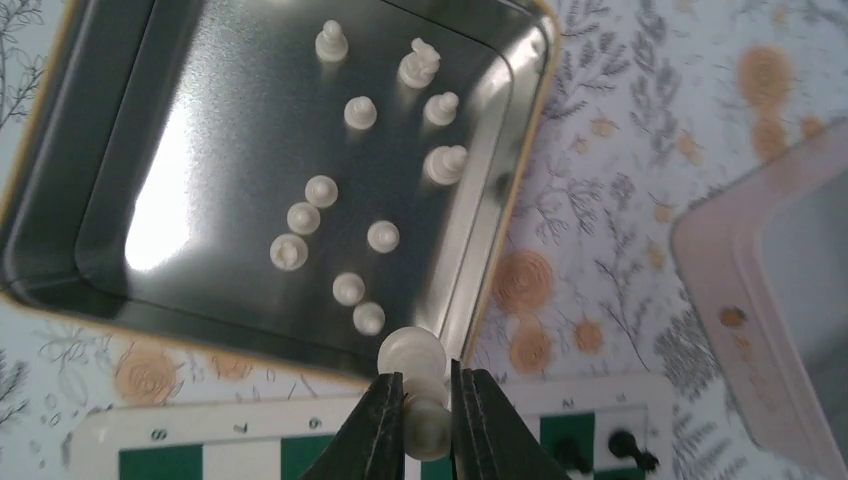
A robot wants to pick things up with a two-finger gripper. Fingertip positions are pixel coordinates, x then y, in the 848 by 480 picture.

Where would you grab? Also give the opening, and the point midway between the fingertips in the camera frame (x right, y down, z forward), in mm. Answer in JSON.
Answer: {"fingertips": [[383, 85], [447, 55]], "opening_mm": 38, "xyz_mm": [-5, -90, 222]}

